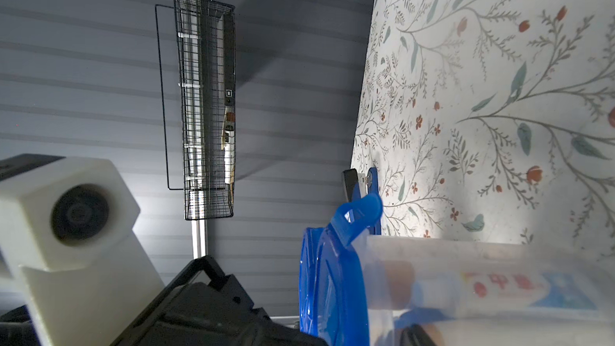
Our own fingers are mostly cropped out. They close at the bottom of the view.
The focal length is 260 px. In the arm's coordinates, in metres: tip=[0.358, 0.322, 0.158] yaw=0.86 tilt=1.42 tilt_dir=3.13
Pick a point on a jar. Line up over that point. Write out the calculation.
Jar: pixel (500, 324)
Going straight down, the gripper lands at: (524, 336)
Gap right in the picture ≈ -0.002 m
Gap up in the picture ≈ 0.004 m
Picture right, in the arm's axes = (cos(yaw), sin(yaw)) = (cos(0.86), sin(0.86)) = (0.652, 0.758)
Picture up, in the arm's axes = (-sin(yaw), cos(yaw)) = (-0.758, 0.652)
Move = gap right × picture right + gap up × picture up = -0.002 × (0.652, 0.758) + 0.004 × (-0.758, 0.652) = (-0.004, 0.001) m
Goal = tip + move = (0.358, 0.322) + (-0.004, 0.001) = (0.354, 0.323) m
Distance to move = √((-0.004)² + 0.001²) = 0.004 m
Lined up before the move (within 0.02 m)? 0.004 < 0.02, so yes
